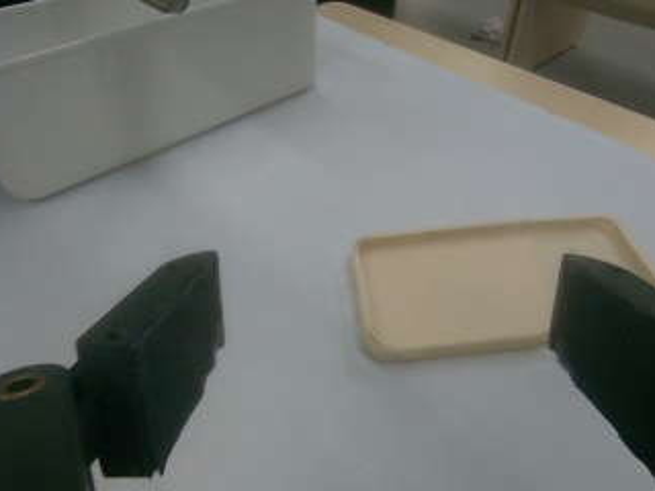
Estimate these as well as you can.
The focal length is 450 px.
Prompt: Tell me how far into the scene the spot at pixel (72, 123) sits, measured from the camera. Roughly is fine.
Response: 0.30 m.

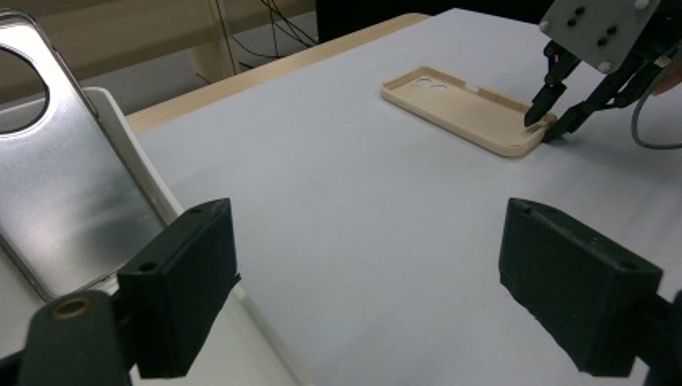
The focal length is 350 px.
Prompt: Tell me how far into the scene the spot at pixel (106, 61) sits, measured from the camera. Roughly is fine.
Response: 1.40 m.

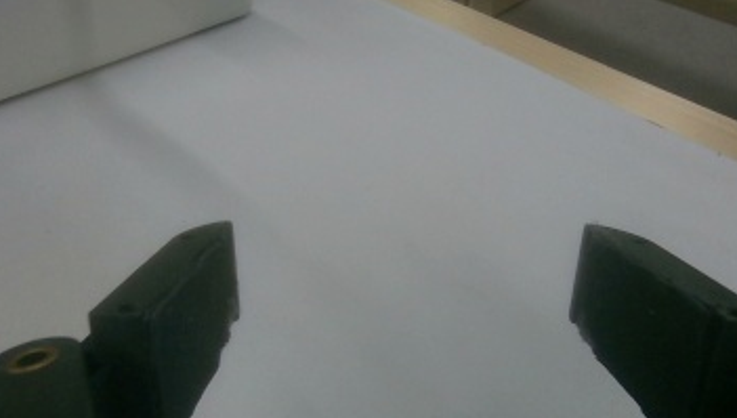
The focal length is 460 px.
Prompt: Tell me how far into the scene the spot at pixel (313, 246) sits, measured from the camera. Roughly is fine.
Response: 0.25 m.

